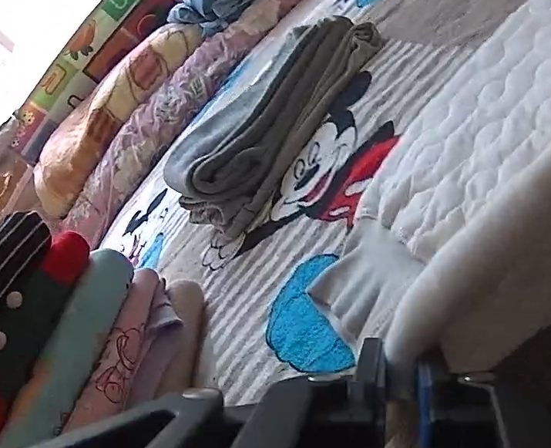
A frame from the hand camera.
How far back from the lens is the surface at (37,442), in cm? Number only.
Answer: 33.8
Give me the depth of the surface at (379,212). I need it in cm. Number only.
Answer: 31.1
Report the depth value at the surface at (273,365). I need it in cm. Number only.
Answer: 34.1
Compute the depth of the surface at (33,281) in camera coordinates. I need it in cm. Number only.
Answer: 40.0
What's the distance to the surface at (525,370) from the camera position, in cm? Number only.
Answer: 19.1
